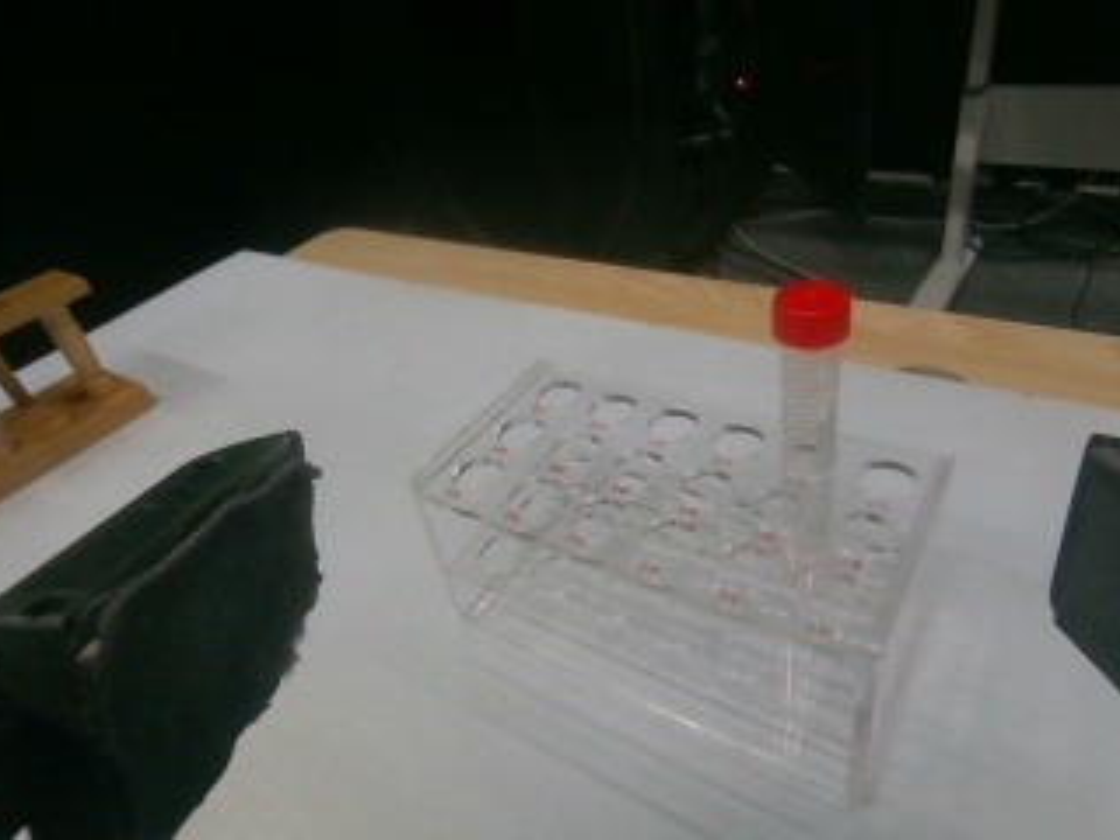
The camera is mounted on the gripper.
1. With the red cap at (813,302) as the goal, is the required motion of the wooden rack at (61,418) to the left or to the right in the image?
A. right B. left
A. right
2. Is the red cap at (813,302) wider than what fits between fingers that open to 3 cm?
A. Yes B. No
B. No
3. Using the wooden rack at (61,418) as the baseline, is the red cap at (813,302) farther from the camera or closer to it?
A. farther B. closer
B. closer
